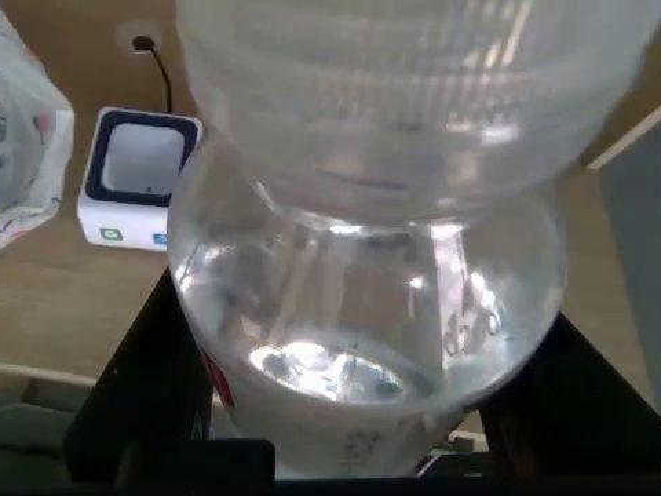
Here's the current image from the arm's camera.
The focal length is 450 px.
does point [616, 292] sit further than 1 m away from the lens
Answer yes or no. no
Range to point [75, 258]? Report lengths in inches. Roughly 15.7 in from the viewpoint.
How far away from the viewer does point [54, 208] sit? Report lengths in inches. Its depth is about 13.6 in.
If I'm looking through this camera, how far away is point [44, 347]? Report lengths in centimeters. Its depth is about 35.5 cm.
